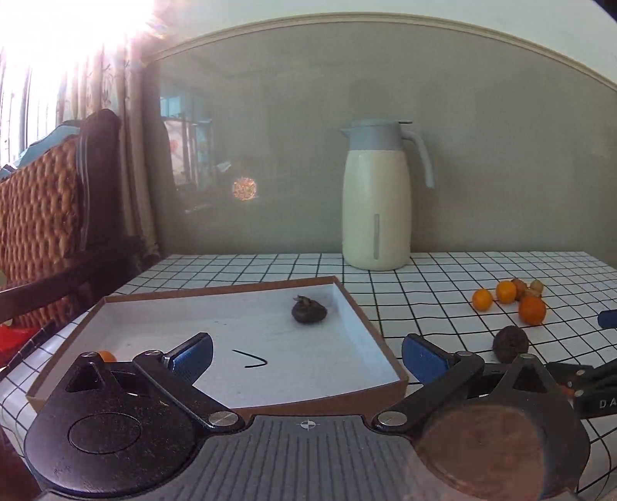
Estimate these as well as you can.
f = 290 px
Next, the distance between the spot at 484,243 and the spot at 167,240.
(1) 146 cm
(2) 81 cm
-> 2
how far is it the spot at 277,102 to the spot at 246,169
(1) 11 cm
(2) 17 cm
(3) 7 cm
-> 2
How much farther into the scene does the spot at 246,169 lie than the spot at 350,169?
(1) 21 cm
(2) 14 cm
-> 2
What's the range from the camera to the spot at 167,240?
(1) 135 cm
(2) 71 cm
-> 2
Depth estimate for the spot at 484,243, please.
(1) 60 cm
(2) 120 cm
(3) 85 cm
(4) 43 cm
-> 1
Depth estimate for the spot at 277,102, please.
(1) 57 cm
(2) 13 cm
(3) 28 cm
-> 1
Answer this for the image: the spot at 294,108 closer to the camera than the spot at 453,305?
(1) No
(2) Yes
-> 1
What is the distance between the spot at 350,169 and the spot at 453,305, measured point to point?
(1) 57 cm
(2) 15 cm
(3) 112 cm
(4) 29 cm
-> 4
